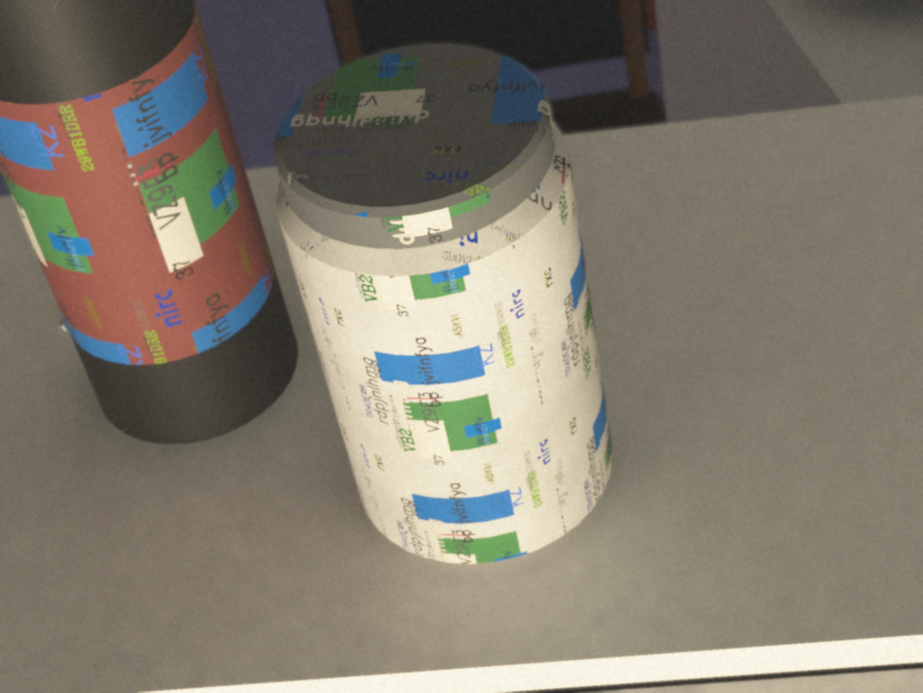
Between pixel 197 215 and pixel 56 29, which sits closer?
pixel 56 29

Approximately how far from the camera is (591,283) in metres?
0.675

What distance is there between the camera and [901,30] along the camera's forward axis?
0.891m

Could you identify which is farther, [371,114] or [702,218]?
[702,218]

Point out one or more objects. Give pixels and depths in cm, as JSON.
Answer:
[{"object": "jar", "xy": [448, 297], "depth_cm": 50.2}]

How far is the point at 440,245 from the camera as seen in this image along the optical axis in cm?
49.5

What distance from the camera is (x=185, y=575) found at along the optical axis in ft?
1.978

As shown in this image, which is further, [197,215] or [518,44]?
[518,44]

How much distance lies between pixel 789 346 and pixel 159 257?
21.9 cm

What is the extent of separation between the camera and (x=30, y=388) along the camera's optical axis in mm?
682

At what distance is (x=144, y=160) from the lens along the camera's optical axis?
566 millimetres

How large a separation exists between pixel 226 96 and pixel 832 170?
289.9 centimetres

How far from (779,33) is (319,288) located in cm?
47.5

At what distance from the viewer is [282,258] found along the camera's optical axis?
28.10 inches

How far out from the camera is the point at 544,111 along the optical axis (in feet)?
1.663

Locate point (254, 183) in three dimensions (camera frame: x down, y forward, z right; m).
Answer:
(-0.067, 0.752, -0.085)

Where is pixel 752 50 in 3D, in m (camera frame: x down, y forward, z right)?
(-0.159, 0.979, 0.156)

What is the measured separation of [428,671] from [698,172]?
0.249 metres
